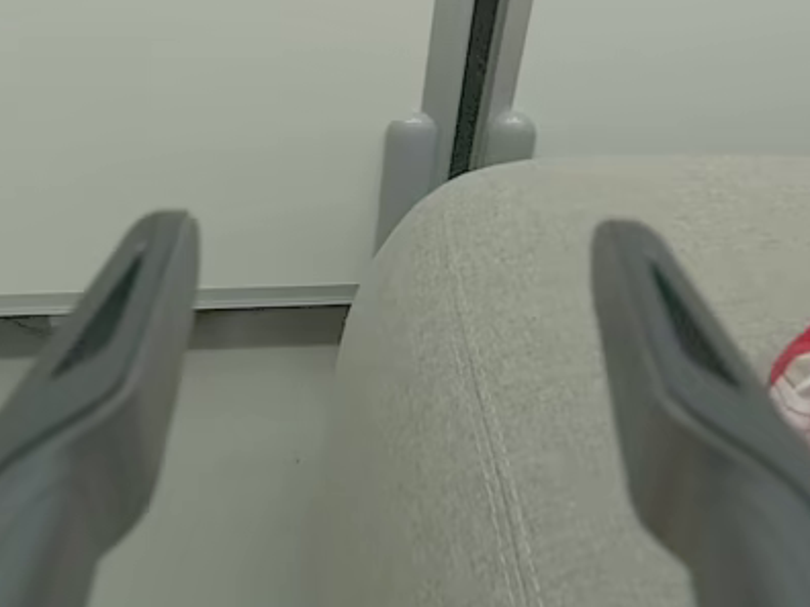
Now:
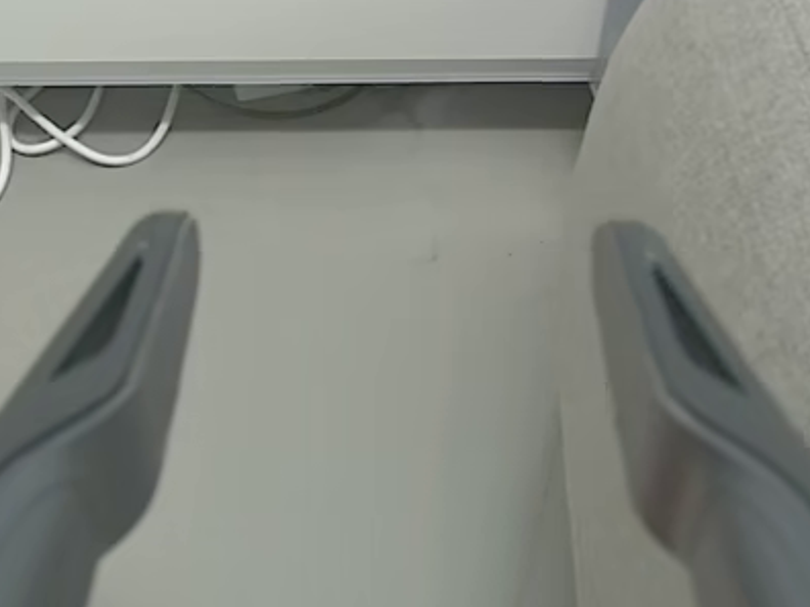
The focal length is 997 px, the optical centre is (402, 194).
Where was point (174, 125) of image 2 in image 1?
out of view
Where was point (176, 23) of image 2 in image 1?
out of view
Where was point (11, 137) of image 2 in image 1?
out of view
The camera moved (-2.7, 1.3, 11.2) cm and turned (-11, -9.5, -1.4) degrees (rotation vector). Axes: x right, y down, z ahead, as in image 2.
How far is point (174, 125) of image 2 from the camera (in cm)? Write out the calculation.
In image 1: out of view, so can't triangulate
Estimated depth ≈ 77.4 cm
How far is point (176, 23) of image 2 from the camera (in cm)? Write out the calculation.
In image 1: out of view, so can't triangulate
Estimated depth ≈ 68.2 cm
